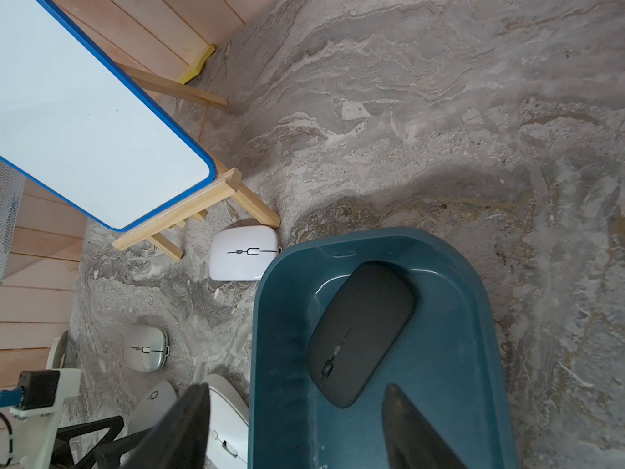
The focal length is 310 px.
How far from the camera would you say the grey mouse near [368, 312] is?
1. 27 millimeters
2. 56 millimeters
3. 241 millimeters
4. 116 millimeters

3.

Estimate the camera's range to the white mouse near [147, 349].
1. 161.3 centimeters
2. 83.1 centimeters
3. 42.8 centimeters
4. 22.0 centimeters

3.

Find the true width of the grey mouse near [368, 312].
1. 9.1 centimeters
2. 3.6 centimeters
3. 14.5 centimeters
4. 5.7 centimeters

4.

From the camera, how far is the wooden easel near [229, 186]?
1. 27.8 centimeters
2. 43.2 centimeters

1.

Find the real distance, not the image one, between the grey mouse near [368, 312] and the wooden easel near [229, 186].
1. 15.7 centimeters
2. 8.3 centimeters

1.

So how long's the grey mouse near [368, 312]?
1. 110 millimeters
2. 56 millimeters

1.

